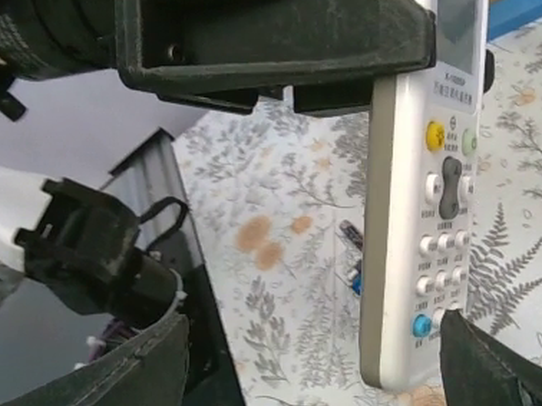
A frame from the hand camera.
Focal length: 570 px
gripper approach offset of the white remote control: 4 cm
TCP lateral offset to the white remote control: right 3 cm
